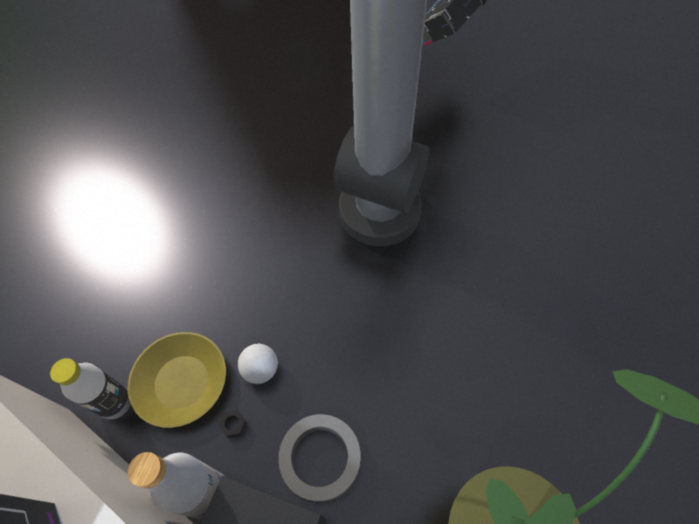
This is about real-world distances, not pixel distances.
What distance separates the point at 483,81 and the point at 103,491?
38.44 inches

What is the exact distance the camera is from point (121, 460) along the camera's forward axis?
2.235 feet

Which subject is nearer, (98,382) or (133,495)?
(133,495)

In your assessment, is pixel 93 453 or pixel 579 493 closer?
pixel 93 453

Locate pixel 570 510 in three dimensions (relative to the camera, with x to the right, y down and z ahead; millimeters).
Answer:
(128, 144, 295)

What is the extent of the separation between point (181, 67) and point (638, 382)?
1.074 metres

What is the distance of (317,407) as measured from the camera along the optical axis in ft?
2.406

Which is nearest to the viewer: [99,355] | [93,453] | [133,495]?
[133,495]

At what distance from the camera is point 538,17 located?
1.166 metres

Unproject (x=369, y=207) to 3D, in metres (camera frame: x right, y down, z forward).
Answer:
(0.032, -0.088, 0.825)

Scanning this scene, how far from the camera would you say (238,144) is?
3.249 ft

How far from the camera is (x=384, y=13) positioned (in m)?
0.519

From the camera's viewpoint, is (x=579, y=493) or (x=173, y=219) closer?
(x=579, y=493)

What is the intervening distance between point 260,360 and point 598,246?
1.917ft

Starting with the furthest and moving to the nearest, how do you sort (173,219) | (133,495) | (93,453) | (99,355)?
1. (173,219)
2. (99,355)
3. (93,453)
4. (133,495)

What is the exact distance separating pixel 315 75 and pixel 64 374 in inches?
29.94

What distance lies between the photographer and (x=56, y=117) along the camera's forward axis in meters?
1.038

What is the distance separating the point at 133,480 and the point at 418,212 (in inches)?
22.63

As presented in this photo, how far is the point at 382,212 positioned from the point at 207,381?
1.229ft

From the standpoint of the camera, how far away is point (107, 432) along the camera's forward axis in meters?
0.722

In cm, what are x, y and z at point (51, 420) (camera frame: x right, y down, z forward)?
(-34.2, 18.2, 58.6)

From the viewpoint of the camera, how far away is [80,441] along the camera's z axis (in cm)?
60.0

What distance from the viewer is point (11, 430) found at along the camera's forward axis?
1.557 ft
